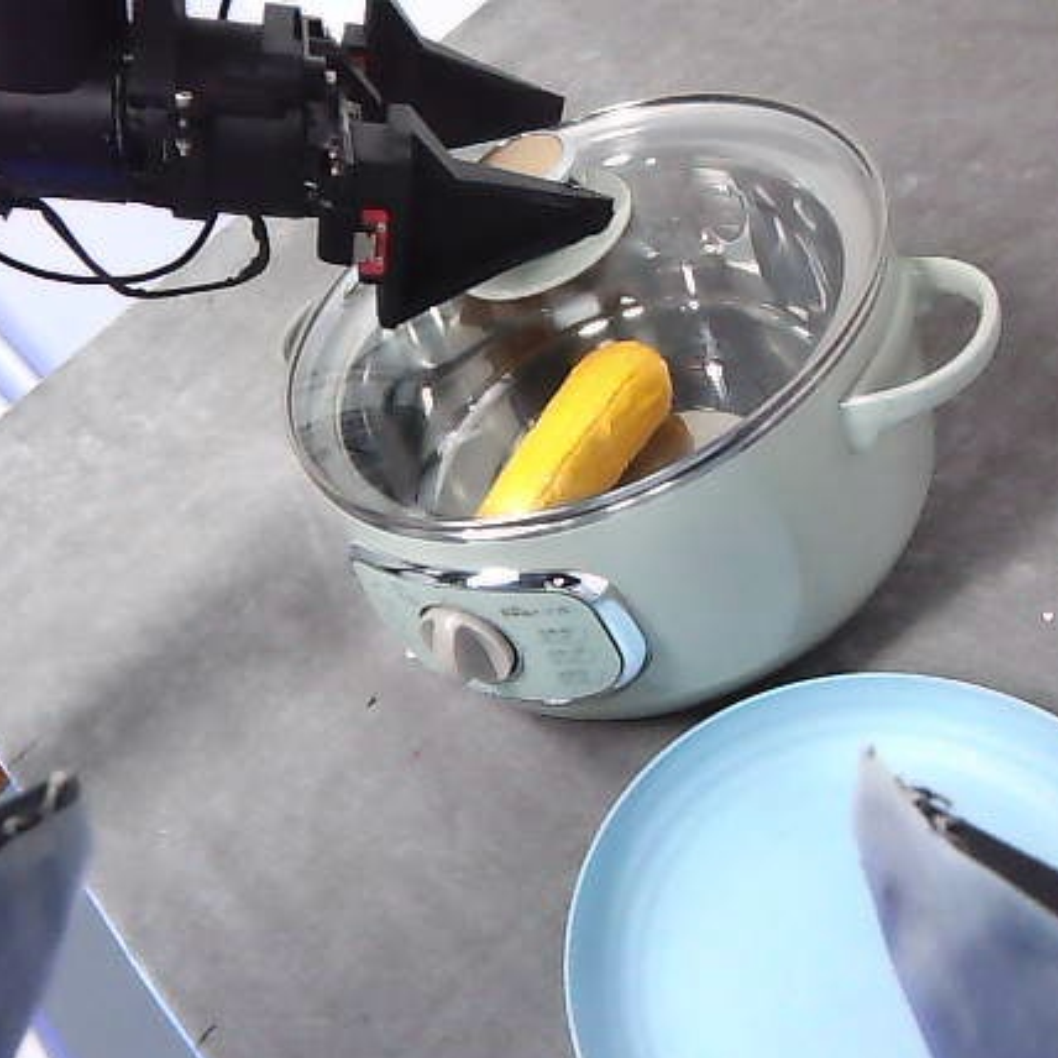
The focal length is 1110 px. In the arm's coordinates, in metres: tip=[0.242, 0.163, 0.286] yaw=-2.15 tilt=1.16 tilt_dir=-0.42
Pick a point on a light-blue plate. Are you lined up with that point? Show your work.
Light-blue plate: at (745, 1036)
Going straight down, the gripper lands: below the picture
Gap right in the picture ~ 0.002 m
Gap up in the picture ~ 0.074 m
Picture right, in the arm's axes = (cos(yaw), sin(yaw)) = (cos(-2.15), sin(-2.15)) = (-0.547, -0.837)
Picture up, in the arm's axes = (-sin(yaw), cos(yaw)) = (0.837, -0.547)
Move = gap right * picture right + gap up * picture up = 0.002 * (-0.547, -0.837) + 0.074 * (0.837, -0.547) = (0.061, -0.042) m
Target = tip + move = (0.242, 0.163) + (0.061, -0.042) = (0.303, 0.121) m
Length of the move = sqrt(0.061**2 + (-0.042)**2) = 0.074 m
Lined up (within 0.02 m)? 0.074 >= 0.02, so no
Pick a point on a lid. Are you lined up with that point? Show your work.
Lid: at (735, 260)
Going straight down, the gripper lands: below the picture
Gap right in the picture ~ 0.059 m
Gap up in the picture ~ 0.363 m
Picture right, in the arm's axes = (cos(yaw), sin(yaw)) = (cos(-2.15), sin(-2.15)) = (-0.547, -0.837)
Picture up, in the arm's axes = (-sin(yaw), cos(yaw)) = (0.837, -0.547)
Move = gap right * picture right + gap up * picture up = 0.059 * (-0.547, -0.837) + 0.363 * (0.837, -0.547) = (0.272, -0.248) m
Target = tip + move = (0.242, 0.163) + (0.272, -0.248) = (0.514, -0.085) m
Length of the move = sqrt(0.272**2 + (-0.248)**2) = 0.368 m
Lined up (within 0.02 m)? 0.368 >= 0.02, so no
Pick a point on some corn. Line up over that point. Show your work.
Corn: at (606, 406)
Going straight down, the gripper lands: below the picture
Gap right in the picture ~ -0.006 m
Gap up in the picture ~ 0.303 m
Picture right, in the arm's axes = (cos(yaw), sin(yaw)) = (cos(-2.15), sin(-2.15)) = (-0.547, -0.837)
Picture up, in the arm's axes = (-sin(yaw), cos(yaw)) = (0.837, -0.547)
Move = gap right * picture right + gap up * picture up = -0.006 * (-0.547, -0.837) + 0.303 * (0.837, -0.547) = (0.257, -0.161) m
Target = tip + move = (0.242, 0.163) + (0.257, -0.161) = (0.499, 0.002) m
Length of the move = sqrt(0.257**2 + (-0.161)**2) = 0.303 m
Lined up already (within 0.02 m)? 0.303 >= 0.02, so no
